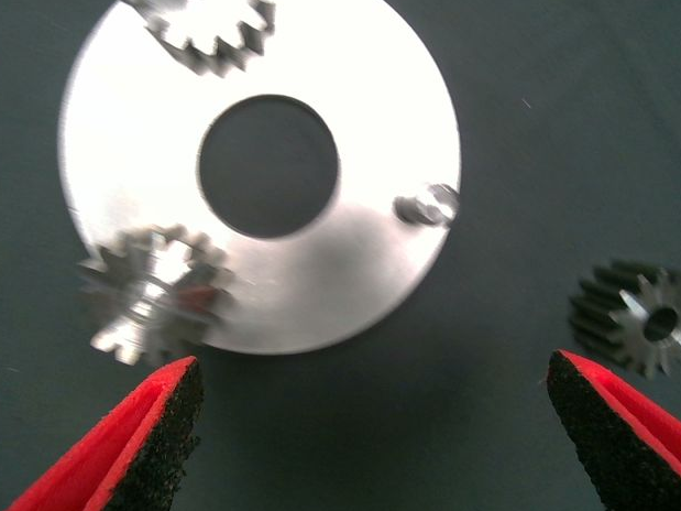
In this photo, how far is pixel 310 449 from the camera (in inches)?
6.88

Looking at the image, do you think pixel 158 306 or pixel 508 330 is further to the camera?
pixel 508 330

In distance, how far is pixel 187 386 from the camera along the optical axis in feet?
0.295

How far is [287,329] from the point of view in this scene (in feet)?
0.531

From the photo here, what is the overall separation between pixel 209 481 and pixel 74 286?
9.5cm

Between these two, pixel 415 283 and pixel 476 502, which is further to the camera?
pixel 476 502

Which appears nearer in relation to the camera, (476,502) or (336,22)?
(336,22)

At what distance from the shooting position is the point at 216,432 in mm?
169

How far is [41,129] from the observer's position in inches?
5.66

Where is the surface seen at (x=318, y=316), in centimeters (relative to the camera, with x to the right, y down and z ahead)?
(-0.8, 2.3, 16.3)

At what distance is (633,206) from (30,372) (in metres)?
0.249

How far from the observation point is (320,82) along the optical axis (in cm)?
14.9

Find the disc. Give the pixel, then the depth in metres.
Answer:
(359, 270), 0.162 metres

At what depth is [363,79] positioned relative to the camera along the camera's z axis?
0.151 m

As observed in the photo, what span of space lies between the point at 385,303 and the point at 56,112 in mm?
134

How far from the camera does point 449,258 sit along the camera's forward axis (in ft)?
0.555

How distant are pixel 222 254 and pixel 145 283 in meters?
0.034

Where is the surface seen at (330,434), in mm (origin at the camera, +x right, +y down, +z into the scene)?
(-4, 75, 175)
